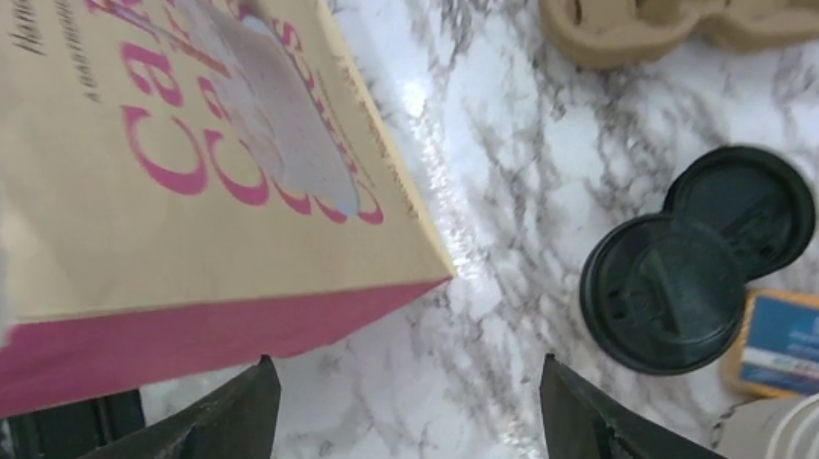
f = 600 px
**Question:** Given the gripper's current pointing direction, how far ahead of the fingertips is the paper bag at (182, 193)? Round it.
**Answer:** 8 cm

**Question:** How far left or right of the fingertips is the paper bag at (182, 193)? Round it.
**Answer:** 8 cm left

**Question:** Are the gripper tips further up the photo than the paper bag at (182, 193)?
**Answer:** no

